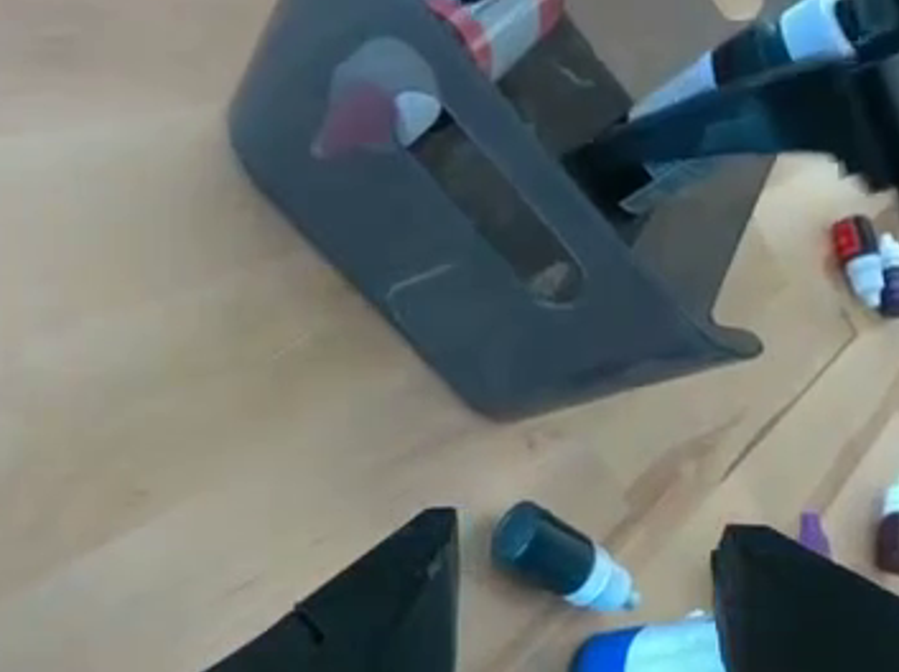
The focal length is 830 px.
Q1. From this photo, how wide is the dark-capped bottle?
A1. approx. 1.8 cm

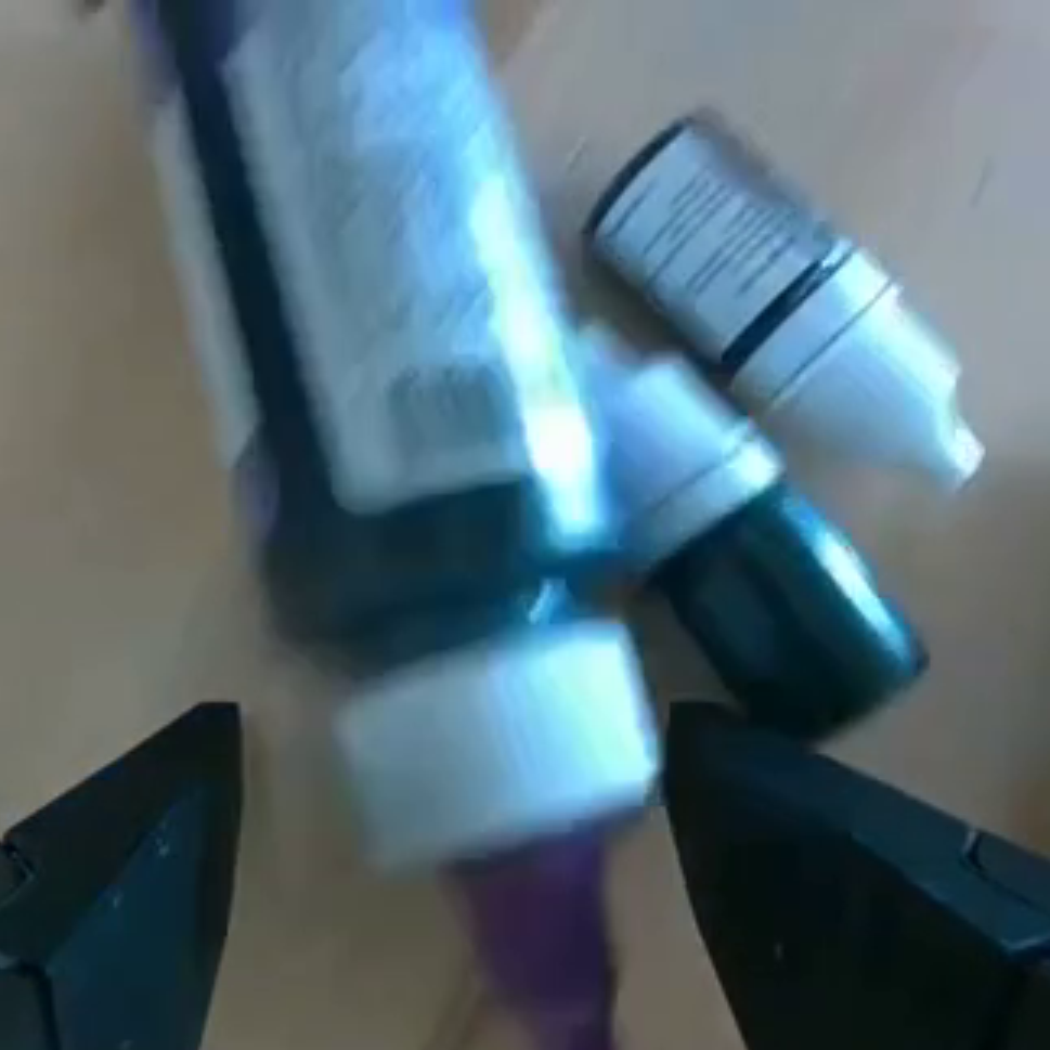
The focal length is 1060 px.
Q2. From this photo, how wide is the collar?
A2. approx. 1.5 cm

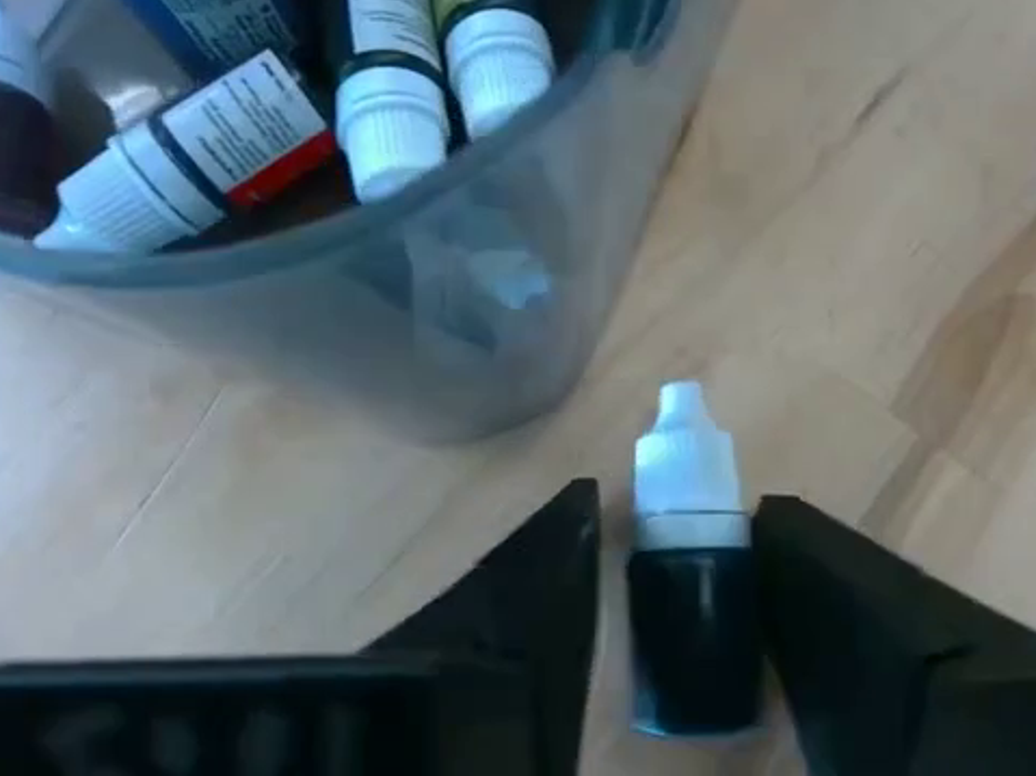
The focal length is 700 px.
Q3. From this photo, how wide is the small food coloring bottle?
A3. approx. 1.7 cm

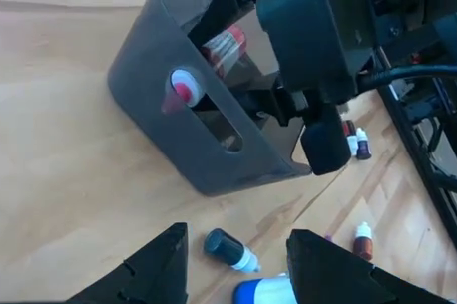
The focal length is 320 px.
Q4. From this photo, how wide is the small dark-capped bottle @ (228, 248)?
A4. approx. 1.9 cm

